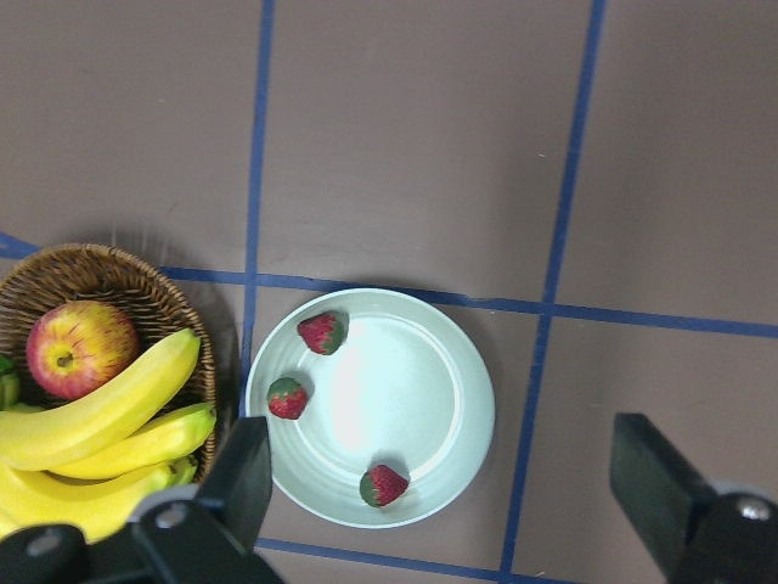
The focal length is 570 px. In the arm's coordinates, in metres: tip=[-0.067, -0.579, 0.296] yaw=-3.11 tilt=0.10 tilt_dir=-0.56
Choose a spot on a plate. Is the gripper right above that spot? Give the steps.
Plate: at (401, 400)
Going straight down, the gripper lands at: (451, 283)
Gap right in the picture ≈ -0.041 m
Gap up in the picture ≈ -0.096 m
Picture right, in the arm's axes = (cos(yaw), sin(yaw)) = (cos(-3.11), sin(-3.11)) = (-1.000, -0.032)
Picture up, in the arm's axes = (-sin(yaw), cos(yaw)) = (0.032, -1.000)
Move = gap right × picture right + gap up × picture up = -0.041 × (-1.000, -0.032) + (-0.096) × (0.032, -1.000) = (0.038, 0.097) m
Goal = tip + move = (-0.067, -0.579) + (0.038, 0.097) = (-0.029, -0.482) m
Length of the move = √(0.038² + 0.097²) = 0.104 m
Lined up (within 0.02 m)? 0.104 ≥ 0.02, so no
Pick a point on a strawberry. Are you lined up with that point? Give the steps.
Strawberry: at (382, 486)
Going straight down, the gripper lands at: (451, 283)
Gap right in the picture ≈ -0.055 m
Gap up in the picture ≈ -0.159 m
Picture right, in the arm's axes = (cos(yaw), sin(yaw)) = (cos(-3.11), sin(-3.11)) = (-1.000, -0.032)
Picture up, in the arm's axes = (-sin(yaw), cos(yaw)) = (0.032, -1.000)
Move = gap right × picture right + gap up × picture up = -0.055 × (-1.000, -0.032) + (-0.159) × (0.032, -1.000) = (0.050, 0.161) m
Goal = tip + move = (-0.067, -0.579) + (0.050, 0.161) = (-0.017, -0.418) m
Length of the move = √(0.050² + 0.161²) = 0.169 m
Lined up (within 0.02 m)? 0.169 ≥ 0.02, so no
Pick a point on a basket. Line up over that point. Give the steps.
Basket: at (66, 273)
Going straight down, the gripper lands at: (451, 283)
Gap right in the picture ≈ -0.307 m
Gap up in the picture ≈ 0.012 m
Picture right, in the arm's axes = (cos(yaw), sin(yaw)) = (cos(-3.11), sin(-3.11)) = (-1.000, -0.032)
Picture up, in the arm's axes = (-sin(yaw), cos(yaw)) = (0.032, -1.000)
Move = gap right × picture right + gap up × picture up = -0.307 × (-1.000, -0.032) + 0.012 × (0.032, -1.000) = (0.307, -0.002) m
Goal = tip + move = (-0.067, -0.579) + (0.307, -0.002) = (0.240, -0.581) m
Length of the move = √(0.307² + (-0.002)²) = 0.307 m
Lined up already (within 0.02 m)? 0.307 ≥ 0.02, so no
